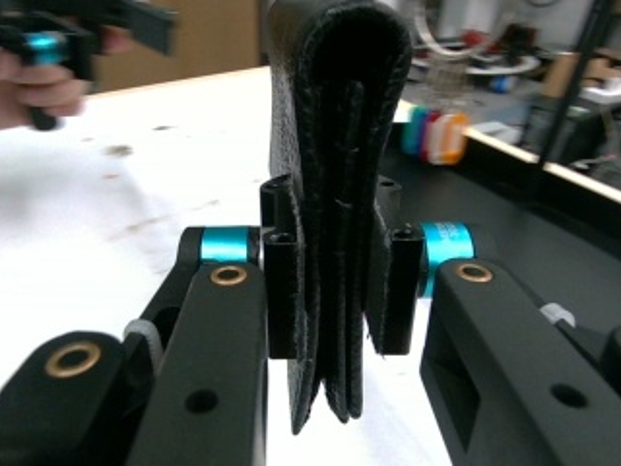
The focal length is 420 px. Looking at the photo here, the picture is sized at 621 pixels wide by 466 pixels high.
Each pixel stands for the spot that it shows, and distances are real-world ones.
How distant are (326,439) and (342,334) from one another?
0.124m

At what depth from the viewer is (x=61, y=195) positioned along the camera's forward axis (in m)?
0.355

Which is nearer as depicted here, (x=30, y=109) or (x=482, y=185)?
(x=30, y=109)

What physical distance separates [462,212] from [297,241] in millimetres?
304

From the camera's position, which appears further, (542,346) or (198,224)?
(198,224)

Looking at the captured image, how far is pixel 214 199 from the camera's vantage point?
0.360m

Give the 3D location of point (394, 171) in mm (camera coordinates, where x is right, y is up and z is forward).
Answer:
(80, 59, 407)

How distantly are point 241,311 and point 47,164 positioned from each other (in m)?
0.424

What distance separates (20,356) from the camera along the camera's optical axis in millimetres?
223

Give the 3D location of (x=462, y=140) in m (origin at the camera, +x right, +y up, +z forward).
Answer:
(0.145, 0.088, 0.408)

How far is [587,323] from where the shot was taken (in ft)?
0.855

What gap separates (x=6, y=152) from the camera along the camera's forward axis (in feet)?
1.363

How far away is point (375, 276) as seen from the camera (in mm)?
89

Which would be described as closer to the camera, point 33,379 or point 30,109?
point 33,379

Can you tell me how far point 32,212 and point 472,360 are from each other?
0.370m

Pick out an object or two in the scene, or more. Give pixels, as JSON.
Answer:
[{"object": "wallet", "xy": [338, 117]}]

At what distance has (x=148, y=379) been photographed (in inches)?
2.34

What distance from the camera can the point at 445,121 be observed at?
1.242 feet
